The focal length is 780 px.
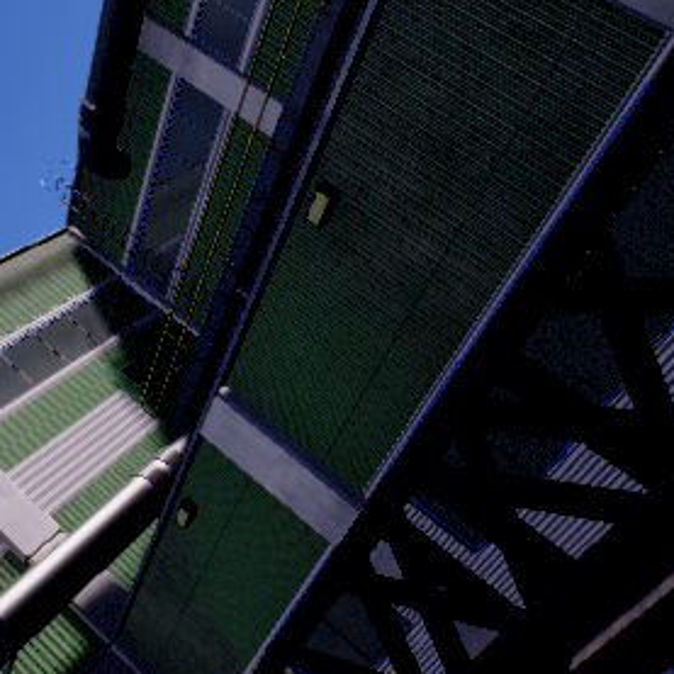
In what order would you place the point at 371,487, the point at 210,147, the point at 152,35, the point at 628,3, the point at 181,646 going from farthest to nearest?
the point at 210,147
the point at 152,35
the point at 181,646
the point at 371,487
the point at 628,3

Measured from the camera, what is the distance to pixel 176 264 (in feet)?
73.8

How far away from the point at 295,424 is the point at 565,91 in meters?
5.89

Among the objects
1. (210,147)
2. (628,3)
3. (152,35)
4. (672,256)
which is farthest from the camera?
(210,147)

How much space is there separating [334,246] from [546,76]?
3.20 m

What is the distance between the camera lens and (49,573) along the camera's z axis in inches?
616

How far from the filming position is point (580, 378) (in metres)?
8.55

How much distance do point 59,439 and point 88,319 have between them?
4.25 metres

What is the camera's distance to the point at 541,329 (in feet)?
28.0

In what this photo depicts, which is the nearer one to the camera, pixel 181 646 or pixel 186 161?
pixel 181 646

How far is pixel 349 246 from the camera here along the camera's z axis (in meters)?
9.10

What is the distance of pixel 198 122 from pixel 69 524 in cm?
1026

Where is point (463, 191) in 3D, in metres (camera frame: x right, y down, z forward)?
(1.29, -1.56, 8.03)

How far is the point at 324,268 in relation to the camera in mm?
9437

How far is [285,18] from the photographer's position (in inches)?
665

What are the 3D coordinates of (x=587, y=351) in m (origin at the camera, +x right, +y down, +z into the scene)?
(2.58, 0.08, 8.38)

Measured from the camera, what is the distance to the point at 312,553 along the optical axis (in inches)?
478

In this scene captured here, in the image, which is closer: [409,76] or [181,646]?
[409,76]

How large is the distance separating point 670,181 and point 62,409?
16497 mm

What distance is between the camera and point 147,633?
16.0m

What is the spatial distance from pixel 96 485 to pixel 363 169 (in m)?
13.1

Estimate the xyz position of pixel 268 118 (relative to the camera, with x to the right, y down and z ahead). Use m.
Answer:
(-1.68, -5.37, 18.18)

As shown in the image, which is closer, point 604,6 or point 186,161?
point 604,6
